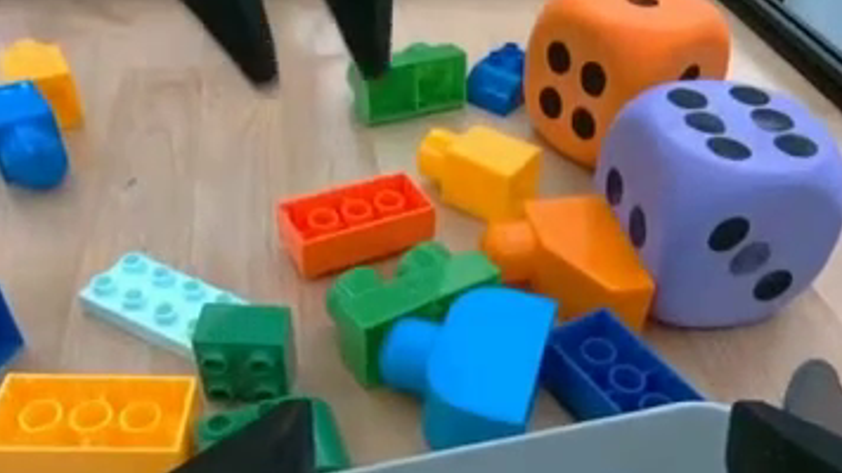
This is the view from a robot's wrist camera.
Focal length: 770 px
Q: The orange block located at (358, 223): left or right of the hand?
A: Left
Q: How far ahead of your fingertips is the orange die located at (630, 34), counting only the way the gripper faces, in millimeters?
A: Approximately 289 mm
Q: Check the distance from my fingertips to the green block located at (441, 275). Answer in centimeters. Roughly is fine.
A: Approximately 19 cm
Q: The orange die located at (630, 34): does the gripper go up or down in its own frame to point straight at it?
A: Up
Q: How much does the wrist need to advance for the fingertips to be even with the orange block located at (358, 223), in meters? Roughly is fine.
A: Approximately 0.23 m
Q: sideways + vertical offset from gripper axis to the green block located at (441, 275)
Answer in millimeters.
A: 15 mm to the left, then 38 mm down
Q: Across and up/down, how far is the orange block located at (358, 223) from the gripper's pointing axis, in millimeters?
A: 52 mm to the left, then 30 mm down
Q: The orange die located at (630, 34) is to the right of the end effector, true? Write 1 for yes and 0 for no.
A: 1
